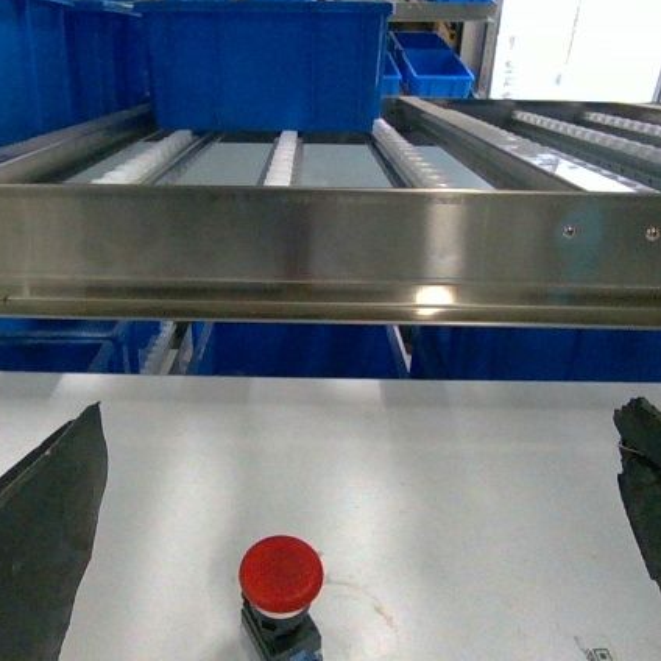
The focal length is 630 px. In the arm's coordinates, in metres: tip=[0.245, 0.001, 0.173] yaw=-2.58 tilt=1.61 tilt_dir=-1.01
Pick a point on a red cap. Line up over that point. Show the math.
Red cap: at (281, 574)
Where the gripper would land: below the image
Gap right in the image ≈ -0.015 m
Gap up in the image ≈ 0.113 m
Image right, in the arm's axes = (cos(yaw), sin(yaw)) = (cos(-2.58), sin(-2.58)) = (-0.846, -0.533)
Image up, in the arm's axes = (-sin(yaw), cos(yaw)) = (0.533, -0.846)
Move = gap right × image right + gap up × image up = -0.015 × (-0.846, -0.533) + 0.113 × (0.533, -0.846) = (0.073, -0.088) m
Target = tip + move = (0.245, 0.001) + (0.073, -0.088) = (0.318, -0.087) m
Distance to move = √(0.073² + (-0.088)²) = 0.114 m
Lined up already (within 0.02 m)? 0.114 ≥ 0.02, so no
